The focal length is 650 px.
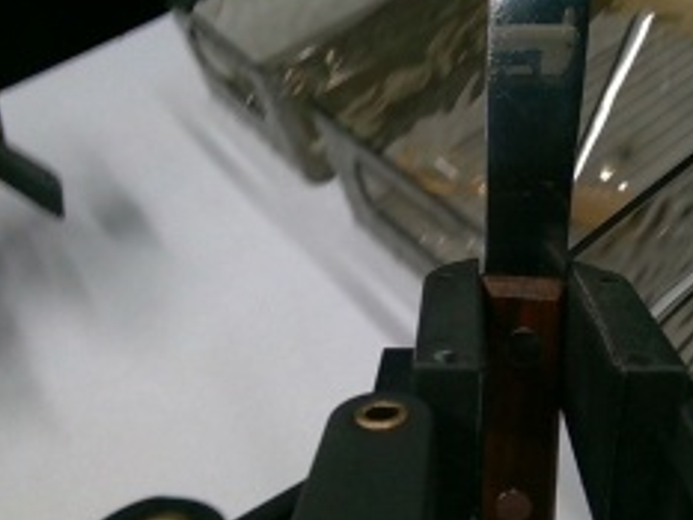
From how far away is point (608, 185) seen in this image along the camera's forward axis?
31.1cm

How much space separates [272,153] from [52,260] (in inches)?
5.37

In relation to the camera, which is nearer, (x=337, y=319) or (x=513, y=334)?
(x=513, y=334)

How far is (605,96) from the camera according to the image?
35.6 centimetres

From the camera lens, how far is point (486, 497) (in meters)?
0.08

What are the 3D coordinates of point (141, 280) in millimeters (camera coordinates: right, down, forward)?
(-105, 11, 361)

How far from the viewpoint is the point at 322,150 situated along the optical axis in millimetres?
358

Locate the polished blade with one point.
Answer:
[539, 72]

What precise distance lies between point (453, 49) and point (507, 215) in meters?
0.27

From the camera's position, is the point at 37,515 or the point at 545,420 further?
the point at 37,515

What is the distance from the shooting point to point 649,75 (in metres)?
0.36

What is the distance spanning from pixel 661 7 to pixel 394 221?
25.2cm

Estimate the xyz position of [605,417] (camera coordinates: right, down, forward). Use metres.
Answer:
(0.029, 0.017, 0.068)

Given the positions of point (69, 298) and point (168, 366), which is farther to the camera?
point (69, 298)

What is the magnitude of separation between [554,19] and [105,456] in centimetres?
27.4

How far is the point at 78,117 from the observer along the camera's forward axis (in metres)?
0.50

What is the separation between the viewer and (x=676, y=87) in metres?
0.35

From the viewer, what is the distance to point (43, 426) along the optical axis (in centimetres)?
31.3
